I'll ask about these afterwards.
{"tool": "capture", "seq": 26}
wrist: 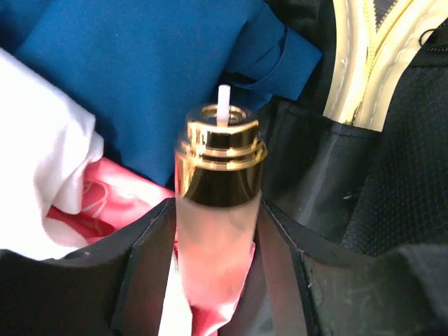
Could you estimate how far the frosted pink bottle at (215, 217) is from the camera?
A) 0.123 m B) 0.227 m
A
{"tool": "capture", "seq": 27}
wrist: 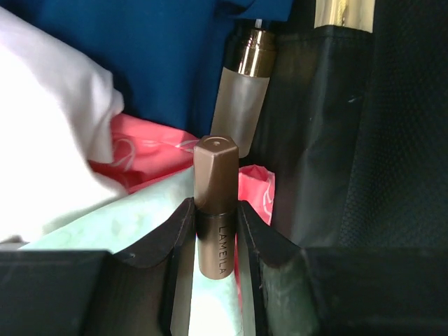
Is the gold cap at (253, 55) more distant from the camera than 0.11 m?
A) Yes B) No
A
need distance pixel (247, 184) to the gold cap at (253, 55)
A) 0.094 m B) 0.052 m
A
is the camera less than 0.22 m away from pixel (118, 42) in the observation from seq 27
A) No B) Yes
B
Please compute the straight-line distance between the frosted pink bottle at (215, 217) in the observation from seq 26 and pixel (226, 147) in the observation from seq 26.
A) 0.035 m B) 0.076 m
A
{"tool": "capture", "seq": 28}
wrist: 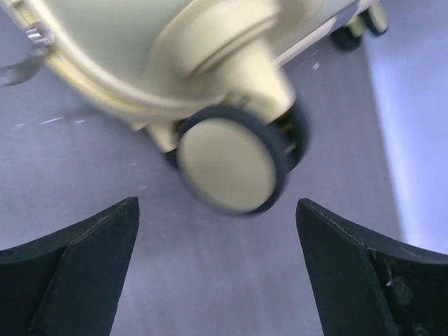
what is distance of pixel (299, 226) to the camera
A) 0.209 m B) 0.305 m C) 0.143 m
C
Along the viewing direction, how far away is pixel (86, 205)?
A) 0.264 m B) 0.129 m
A
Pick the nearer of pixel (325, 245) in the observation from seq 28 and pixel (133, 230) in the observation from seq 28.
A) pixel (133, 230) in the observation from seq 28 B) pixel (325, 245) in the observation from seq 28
B
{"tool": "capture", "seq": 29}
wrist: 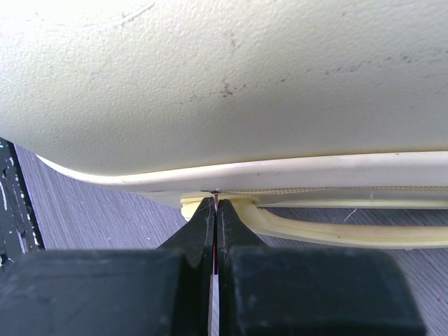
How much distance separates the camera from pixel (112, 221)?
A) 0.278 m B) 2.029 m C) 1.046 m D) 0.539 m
A
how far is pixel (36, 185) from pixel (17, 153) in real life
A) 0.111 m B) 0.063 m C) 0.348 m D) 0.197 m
B
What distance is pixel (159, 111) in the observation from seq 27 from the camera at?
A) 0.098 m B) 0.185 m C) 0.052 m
B
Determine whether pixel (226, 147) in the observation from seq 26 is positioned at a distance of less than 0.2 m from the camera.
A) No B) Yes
B
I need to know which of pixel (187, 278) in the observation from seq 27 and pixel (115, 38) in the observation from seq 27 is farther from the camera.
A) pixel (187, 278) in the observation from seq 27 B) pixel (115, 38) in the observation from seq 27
B
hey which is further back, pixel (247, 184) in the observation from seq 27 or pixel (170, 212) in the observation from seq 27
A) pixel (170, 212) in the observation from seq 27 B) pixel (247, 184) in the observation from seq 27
B
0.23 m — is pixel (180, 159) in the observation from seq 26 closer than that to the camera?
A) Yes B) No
A
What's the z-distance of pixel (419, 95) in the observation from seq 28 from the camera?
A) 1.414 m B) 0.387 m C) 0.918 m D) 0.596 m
B
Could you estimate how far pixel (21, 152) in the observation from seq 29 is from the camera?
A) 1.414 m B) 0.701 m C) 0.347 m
C
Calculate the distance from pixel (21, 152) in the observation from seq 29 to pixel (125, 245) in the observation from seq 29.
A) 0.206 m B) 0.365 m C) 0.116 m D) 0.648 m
A
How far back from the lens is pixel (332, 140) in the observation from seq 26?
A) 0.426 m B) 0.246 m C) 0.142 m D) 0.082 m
C
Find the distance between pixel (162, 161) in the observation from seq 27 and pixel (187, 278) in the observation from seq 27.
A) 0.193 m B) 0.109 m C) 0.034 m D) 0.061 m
B
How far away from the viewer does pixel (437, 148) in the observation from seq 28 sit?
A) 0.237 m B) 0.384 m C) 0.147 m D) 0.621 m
B
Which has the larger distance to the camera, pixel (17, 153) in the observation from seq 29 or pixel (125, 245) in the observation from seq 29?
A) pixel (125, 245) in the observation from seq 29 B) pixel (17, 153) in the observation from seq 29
B
